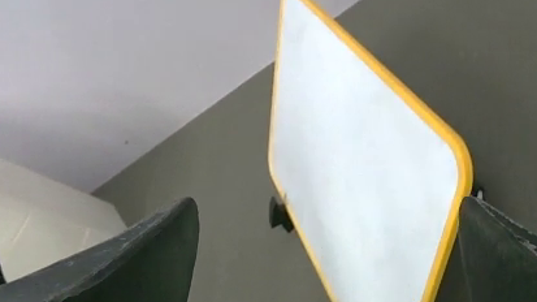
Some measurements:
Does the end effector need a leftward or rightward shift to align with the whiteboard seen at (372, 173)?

Right

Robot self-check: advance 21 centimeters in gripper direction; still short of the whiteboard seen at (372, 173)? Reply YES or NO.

NO

